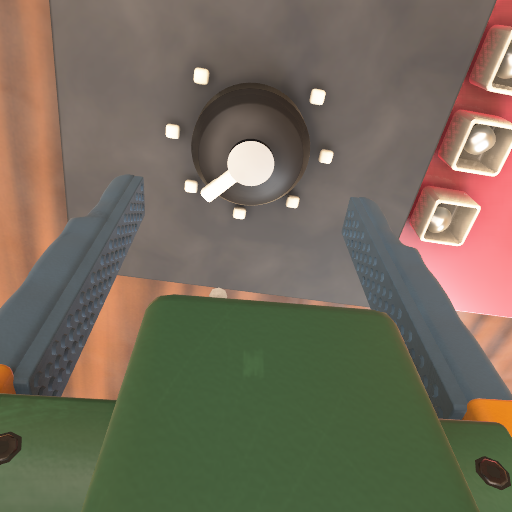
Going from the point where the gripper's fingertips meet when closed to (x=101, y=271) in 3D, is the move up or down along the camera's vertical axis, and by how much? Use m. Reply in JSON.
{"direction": "down", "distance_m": 0.025}

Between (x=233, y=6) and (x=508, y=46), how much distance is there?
0.163 meters

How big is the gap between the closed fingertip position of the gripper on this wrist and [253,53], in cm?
10.0

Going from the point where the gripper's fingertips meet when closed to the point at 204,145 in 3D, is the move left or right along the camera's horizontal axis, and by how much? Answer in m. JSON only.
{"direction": "left", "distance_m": 0.023}

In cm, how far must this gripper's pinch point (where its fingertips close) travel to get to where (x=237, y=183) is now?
5.9

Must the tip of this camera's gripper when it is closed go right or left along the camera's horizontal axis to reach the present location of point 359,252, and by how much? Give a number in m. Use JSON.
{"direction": "right", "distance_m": 0.041}

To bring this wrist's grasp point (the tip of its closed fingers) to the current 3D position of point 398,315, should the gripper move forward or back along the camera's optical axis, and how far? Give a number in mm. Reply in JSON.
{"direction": "back", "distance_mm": 58}

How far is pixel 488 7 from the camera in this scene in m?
0.208

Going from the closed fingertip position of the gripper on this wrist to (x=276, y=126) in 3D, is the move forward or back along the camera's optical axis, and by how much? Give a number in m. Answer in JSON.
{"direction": "forward", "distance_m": 0.041}

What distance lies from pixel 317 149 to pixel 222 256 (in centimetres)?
9.6

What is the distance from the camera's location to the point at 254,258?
28.7 centimetres

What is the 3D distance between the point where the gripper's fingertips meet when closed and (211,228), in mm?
110

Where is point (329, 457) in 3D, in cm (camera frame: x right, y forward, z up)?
(0.6, 3.5, -1.7)

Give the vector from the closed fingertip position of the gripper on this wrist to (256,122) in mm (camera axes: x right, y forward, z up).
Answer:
(4, 38, 46)

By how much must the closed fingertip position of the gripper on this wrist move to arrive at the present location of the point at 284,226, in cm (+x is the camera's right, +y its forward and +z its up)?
(2.3, 10.6, -0.1)

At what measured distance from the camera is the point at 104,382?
1.389 feet

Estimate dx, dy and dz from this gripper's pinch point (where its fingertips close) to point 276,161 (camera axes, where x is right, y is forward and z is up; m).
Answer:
(0.014, 0.049, 0.029)

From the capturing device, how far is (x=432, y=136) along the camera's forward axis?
0.796 feet

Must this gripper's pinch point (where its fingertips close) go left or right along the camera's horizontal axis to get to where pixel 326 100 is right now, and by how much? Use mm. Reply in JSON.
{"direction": "right", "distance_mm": 43}

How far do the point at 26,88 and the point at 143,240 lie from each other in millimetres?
124
